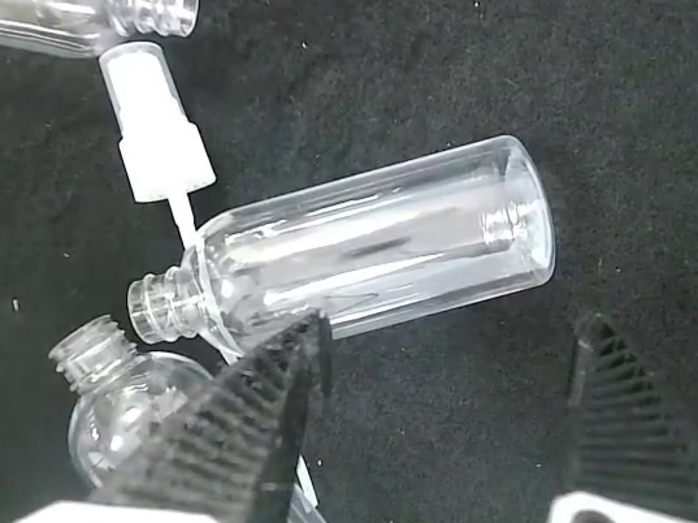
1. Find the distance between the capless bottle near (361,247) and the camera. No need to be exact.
It's roughly 6 in from the lens.
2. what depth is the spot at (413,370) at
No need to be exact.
The depth is 7 in.
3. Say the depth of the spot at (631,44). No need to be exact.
It's about 7 in away.
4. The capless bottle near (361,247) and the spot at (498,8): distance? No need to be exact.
Around 4 in, point to point.
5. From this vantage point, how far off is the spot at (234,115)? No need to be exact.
The spot at (234,115) sits about 7 in away.
